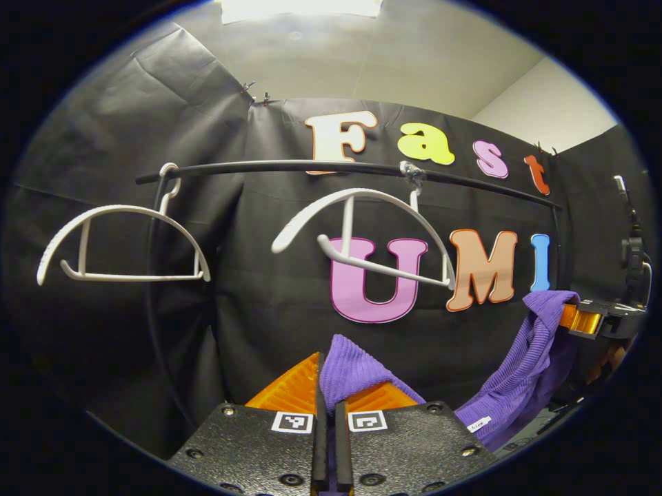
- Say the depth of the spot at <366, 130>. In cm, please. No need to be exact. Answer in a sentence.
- The z-distance from the camera to the spot at <366, 130> is 68 cm.
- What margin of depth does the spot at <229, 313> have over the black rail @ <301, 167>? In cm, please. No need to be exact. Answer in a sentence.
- Along the depth axis, the spot at <229, 313> lies beyond the black rail @ <301, 167> by 32 cm.
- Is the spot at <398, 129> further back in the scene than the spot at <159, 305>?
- yes
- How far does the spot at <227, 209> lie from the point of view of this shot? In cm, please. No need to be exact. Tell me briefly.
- The scene depth at the spot at <227, 209> is 59 cm.
